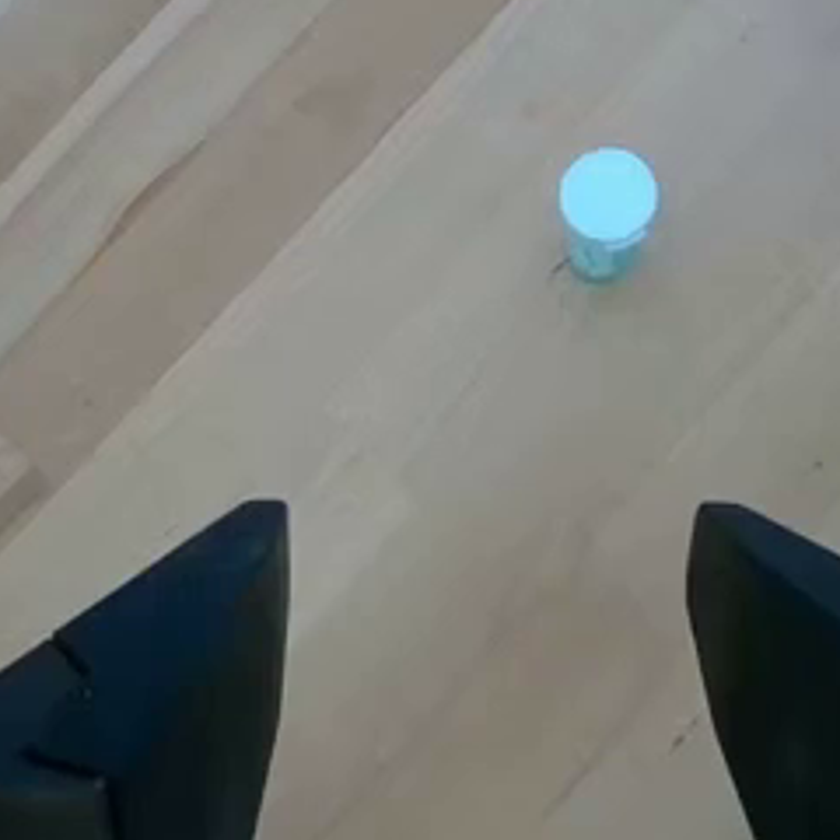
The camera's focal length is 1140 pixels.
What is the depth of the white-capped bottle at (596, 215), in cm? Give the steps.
Physical size ≈ 2.6 cm
Opposite edges: (561, 215), (656, 215)
Apparent size = 656 - 561 = 95 px
Distance = focal length · physical size / apparent size = 1140 · 2.6 / 95 = 31.2 cm
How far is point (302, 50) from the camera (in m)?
0.398
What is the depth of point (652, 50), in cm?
37.9
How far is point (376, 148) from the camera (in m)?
0.389
